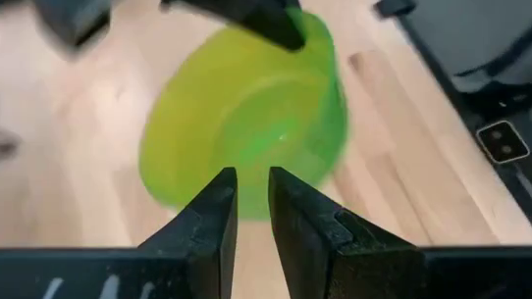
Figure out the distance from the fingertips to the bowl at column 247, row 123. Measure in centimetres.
9.3cm
